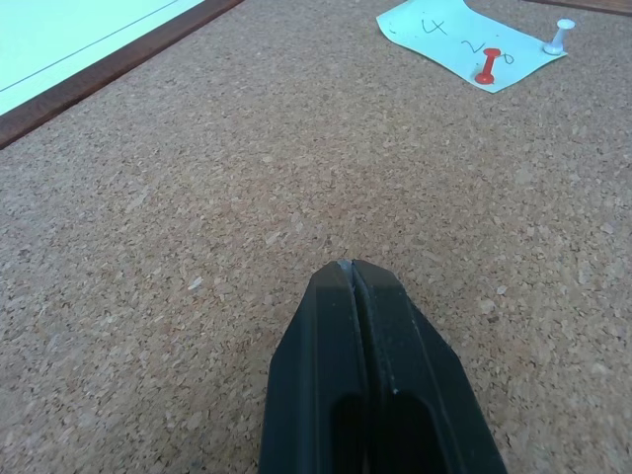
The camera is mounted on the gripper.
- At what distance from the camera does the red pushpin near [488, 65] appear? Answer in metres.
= 0.157
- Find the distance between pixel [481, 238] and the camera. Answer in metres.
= 0.112
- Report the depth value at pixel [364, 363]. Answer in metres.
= 0.066
